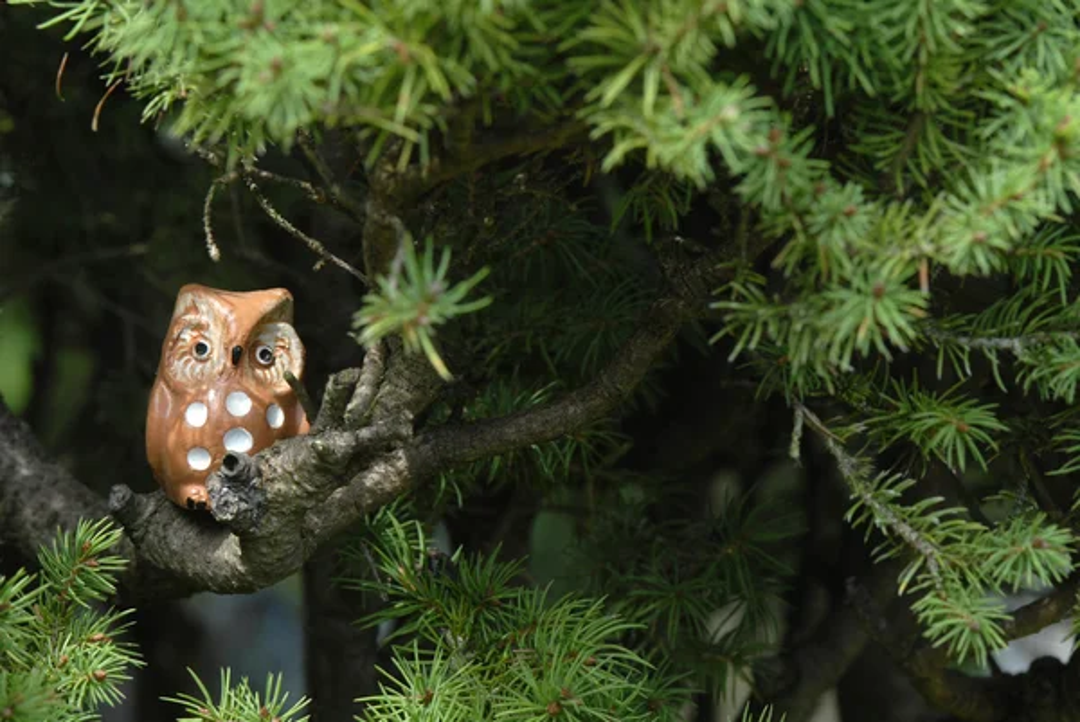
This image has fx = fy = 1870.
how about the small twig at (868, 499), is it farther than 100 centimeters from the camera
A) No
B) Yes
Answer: A
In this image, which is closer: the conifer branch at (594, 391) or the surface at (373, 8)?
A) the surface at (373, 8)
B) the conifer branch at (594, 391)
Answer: A
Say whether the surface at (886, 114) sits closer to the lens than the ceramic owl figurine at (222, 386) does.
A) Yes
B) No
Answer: A
